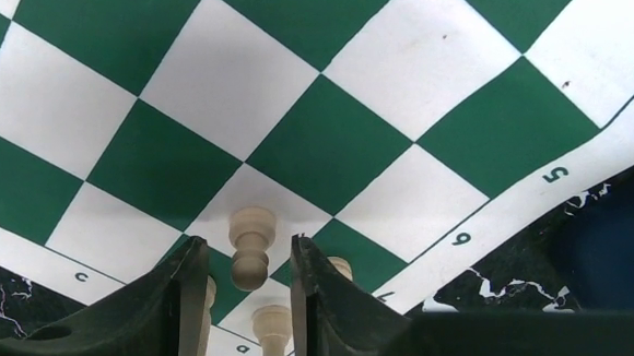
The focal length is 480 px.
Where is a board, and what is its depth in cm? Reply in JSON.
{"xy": [394, 80], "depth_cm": 13.1}
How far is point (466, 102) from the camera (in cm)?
13.5
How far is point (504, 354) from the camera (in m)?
0.032
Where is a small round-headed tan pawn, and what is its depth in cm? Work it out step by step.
Position in the image: (251, 233)
Edge pixels: (248, 291), (254, 207)
Apparent span = √((254 − 248)² + (291 − 207)²) = 84 px
Physical span ≈ 2.8 cm
Depth = focal length × physical span ÷ apparent span = 480 × 2.8 ÷ 84 = 16.0 cm
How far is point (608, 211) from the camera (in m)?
0.154
